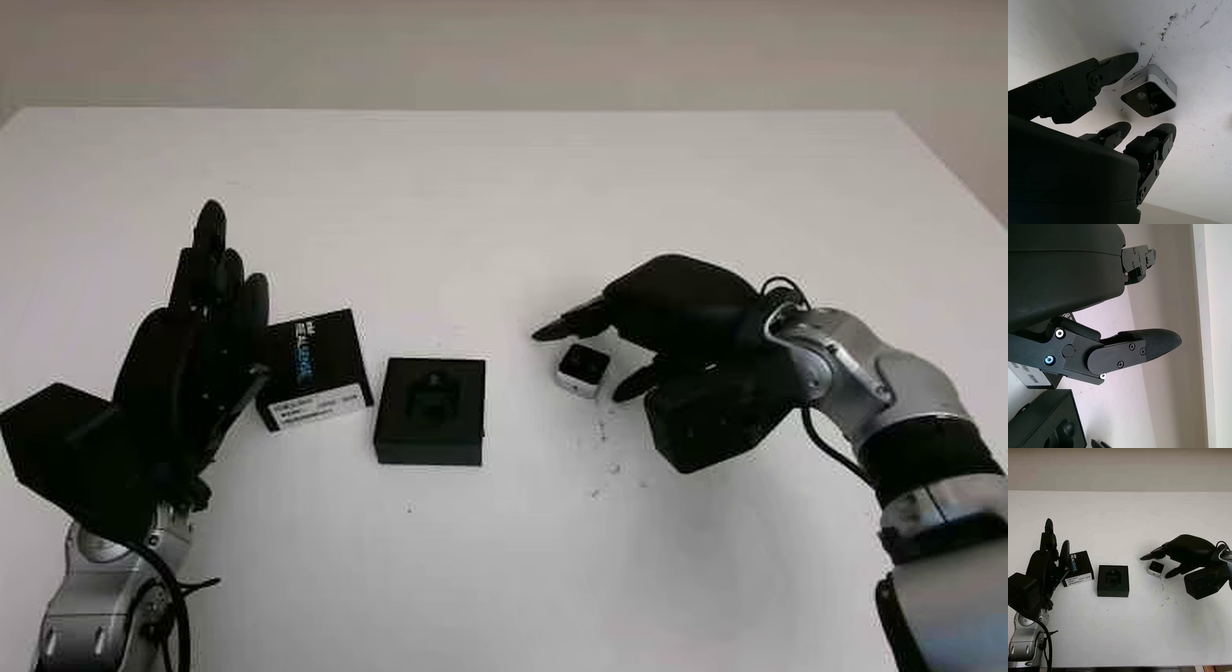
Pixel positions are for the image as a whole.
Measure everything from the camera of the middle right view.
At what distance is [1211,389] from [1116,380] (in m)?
0.342

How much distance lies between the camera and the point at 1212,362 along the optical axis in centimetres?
58.4

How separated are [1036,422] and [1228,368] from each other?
0.588 meters

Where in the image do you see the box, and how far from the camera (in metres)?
(1041, 422), 0.155 metres

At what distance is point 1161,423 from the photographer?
71.2 cm

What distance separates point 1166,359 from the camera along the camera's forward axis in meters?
0.601

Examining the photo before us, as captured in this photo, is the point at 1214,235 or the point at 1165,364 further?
the point at 1165,364

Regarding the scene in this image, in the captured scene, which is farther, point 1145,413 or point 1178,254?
point 1145,413

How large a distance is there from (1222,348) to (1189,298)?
0.619ft

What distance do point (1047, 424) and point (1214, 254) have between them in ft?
1.715

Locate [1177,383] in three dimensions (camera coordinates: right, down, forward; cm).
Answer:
(19.1, 15.9, 62.8)

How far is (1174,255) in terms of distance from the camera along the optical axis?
1.558ft

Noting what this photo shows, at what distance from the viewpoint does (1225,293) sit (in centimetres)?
50.2

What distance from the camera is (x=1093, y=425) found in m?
0.315

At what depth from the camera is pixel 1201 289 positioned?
48.7cm

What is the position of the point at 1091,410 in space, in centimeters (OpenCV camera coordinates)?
(-5.0, 12.8, 31.3)

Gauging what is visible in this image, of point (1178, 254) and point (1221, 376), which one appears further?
point (1221, 376)

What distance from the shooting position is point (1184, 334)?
1.812ft
